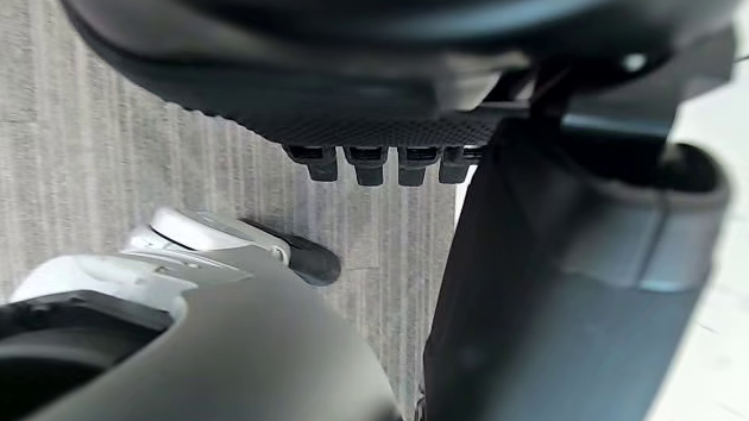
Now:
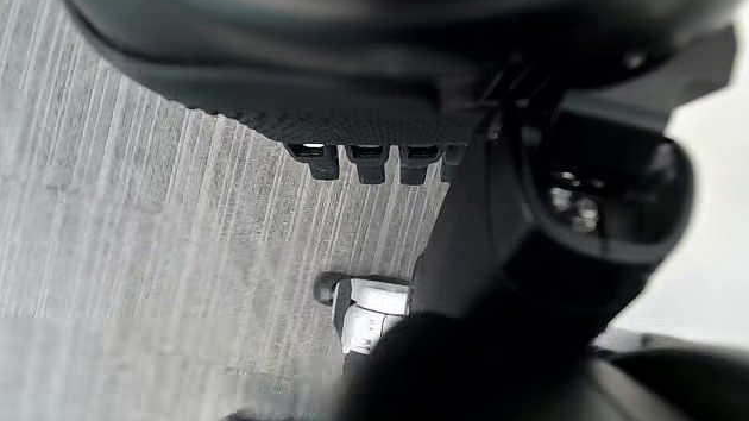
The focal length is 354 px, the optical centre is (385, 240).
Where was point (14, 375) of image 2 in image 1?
out of view
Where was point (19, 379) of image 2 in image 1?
out of view
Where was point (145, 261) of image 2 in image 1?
[35, 182]
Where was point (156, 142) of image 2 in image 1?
[1, 33]
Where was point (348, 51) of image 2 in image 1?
on the gripper
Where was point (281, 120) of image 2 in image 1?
on the gripper
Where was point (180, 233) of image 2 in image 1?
[66, 139]
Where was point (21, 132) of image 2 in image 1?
out of view
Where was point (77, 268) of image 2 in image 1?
out of view
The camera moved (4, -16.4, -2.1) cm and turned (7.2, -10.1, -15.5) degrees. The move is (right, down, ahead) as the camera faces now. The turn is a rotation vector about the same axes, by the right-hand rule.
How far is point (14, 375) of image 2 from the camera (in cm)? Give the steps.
In image 1: out of view, so can't triangulate
Depth ~ 60.8 cm
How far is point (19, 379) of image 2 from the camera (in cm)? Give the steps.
In image 1: out of view, so can't triangulate
Depth ~ 60.9 cm
